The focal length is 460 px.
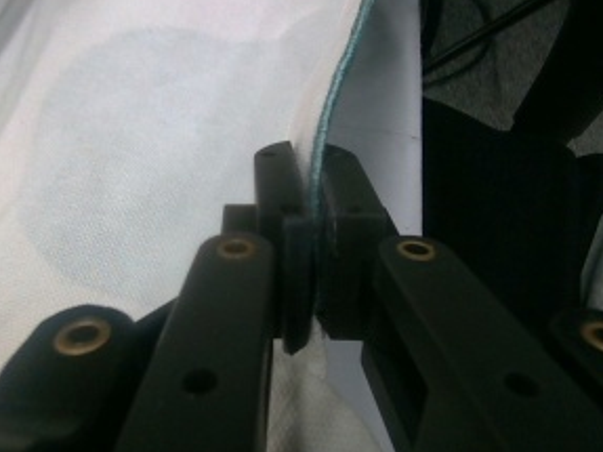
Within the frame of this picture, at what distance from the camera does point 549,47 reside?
1047 millimetres

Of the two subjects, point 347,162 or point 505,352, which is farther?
point 347,162

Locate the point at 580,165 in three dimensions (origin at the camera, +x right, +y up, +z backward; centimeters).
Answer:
(20.0, 4.4, -34.0)

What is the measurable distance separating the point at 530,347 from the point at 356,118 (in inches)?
5.66

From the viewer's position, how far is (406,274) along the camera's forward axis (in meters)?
0.076

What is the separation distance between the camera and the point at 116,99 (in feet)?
0.572

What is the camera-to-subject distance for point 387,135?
0.191 metres

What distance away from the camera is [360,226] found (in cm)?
8.9

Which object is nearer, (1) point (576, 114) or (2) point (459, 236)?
(2) point (459, 236)

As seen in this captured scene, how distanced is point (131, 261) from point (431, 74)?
0.940 meters

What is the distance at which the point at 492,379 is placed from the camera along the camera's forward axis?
5.6 cm

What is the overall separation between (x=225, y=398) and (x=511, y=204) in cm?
30.0

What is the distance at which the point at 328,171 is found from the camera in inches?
4.21

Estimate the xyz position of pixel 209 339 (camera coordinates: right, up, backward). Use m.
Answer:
(-0.013, -0.015, -0.061)

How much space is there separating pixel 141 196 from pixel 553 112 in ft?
1.181

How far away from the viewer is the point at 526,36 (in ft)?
3.436

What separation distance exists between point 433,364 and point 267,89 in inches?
5.49

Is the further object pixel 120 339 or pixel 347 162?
pixel 347 162

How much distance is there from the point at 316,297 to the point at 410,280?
0.026 metres

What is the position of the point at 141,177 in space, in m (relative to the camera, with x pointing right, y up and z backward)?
(-0.059, 0.018, -0.166)

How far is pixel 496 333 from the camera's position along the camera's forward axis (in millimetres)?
64

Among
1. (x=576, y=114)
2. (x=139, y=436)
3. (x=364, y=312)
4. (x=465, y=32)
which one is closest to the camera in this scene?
(x=139, y=436)

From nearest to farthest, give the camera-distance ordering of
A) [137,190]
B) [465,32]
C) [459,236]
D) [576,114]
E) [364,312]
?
[364,312] → [137,190] → [459,236] → [576,114] → [465,32]
